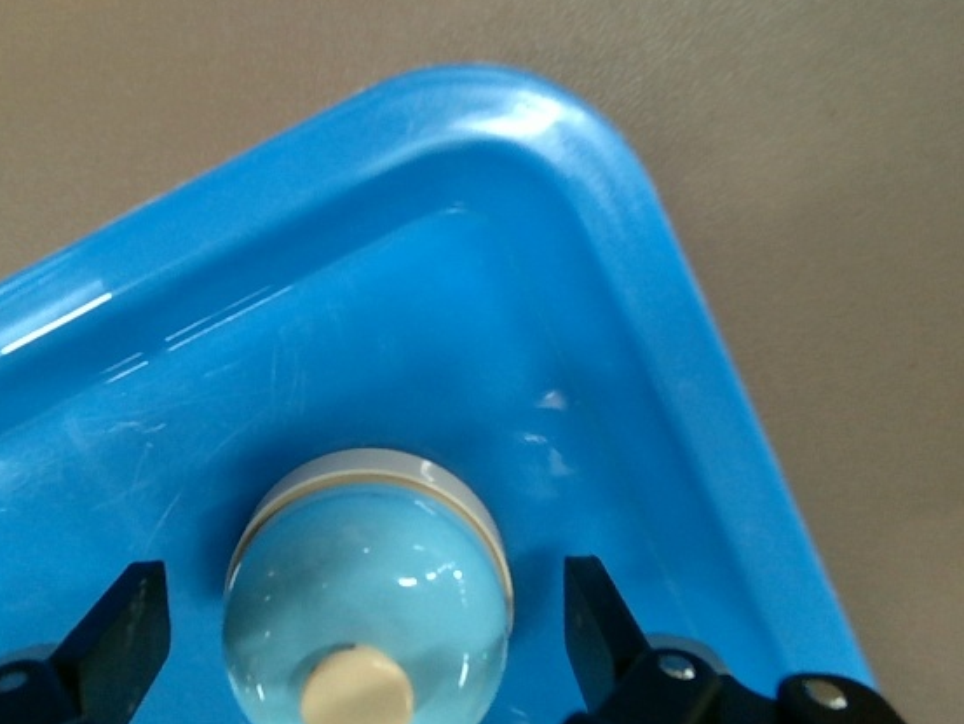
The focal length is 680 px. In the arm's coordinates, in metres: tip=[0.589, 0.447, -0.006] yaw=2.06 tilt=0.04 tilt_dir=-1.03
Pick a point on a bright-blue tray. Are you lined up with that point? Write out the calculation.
Bright-blue tray: pixel (438, 271)
Going straight down, the gripper lands at: (365, 571)
Gap right in the picture ≈ 0.018 m
Gap up in the picture ≈ 0.073 m
Picture right, in the arm's axes = (cos(yaw), sin(yaw)) = (cos(2.06), sin(2.06)) = (-0.470, 0.883)
Picture up, in the arm's axes = (-sin(yaw), cos(yaw)) = (-0.883, -0.470)
Move = gap right * picture right + gap up * picture up = 0.018 * (-0.470, 0.883) + 0.073 * (-0.883, -0.470) = (-0.073, -0.018) m
New position = tip + move = (0.589, 0.447) + (-0.073, -0.018) = (0.516, 0.429) m
Length of the move = sqrt((-0.073)^2 + (-0.018)^2) = 0.075 m
Lined up (within 0.02 m)? 0.075 >= 0.02, so no
